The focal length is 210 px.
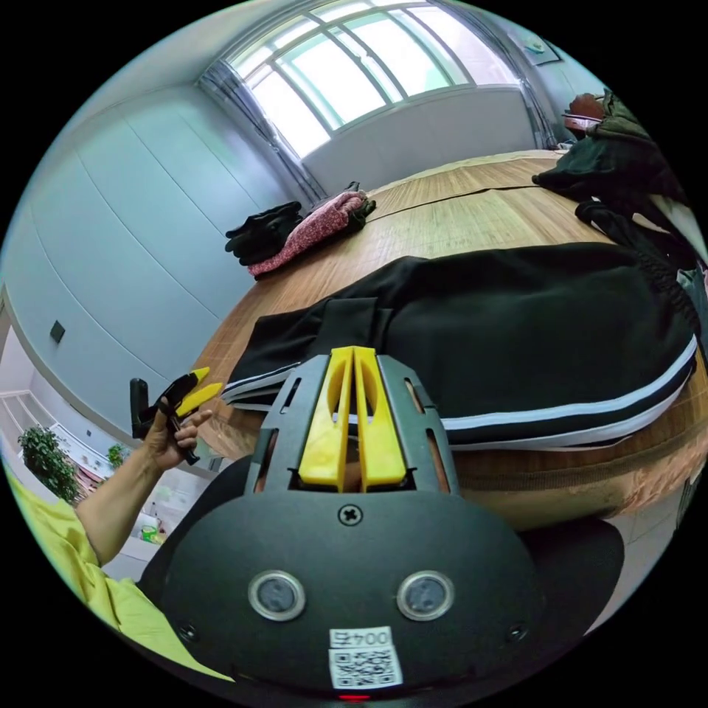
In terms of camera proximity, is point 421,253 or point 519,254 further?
point 421,253

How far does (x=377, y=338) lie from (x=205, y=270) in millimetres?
2132

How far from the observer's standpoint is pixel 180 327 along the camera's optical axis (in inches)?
56.23

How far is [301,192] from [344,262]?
2740 millimetres

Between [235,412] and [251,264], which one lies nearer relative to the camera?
[235,412]

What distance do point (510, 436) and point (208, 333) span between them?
85.04 inches

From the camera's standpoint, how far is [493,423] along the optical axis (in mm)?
185

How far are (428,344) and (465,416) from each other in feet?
0.375

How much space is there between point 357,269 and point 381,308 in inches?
12.85

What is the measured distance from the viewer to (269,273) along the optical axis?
1.214m

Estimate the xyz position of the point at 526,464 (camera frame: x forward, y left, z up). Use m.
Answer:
(0.163, -0.190, -0.115)

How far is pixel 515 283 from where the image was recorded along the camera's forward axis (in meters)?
0.264

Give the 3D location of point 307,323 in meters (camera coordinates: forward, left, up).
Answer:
(0.446, 0.106, 0.084)

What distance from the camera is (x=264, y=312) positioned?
834mm

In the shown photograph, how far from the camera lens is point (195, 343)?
1.548 meters

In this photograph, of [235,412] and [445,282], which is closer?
[445,282]

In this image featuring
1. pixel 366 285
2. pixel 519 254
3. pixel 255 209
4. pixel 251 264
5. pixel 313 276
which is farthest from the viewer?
pixel 255 209

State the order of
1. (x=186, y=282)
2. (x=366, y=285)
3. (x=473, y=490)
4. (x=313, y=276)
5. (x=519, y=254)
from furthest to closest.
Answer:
(x=186, y=282), (x=313, y=276), (x=366, y=285), (x=519, y=254), (x=473, y=490)

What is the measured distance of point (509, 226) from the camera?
0.400 meters

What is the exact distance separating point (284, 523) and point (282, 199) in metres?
3.425

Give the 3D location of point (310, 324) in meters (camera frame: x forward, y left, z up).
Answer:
(0.443, 0.101, 0.082)

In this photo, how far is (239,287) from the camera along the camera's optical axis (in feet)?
6.191

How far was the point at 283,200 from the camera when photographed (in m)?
2.329
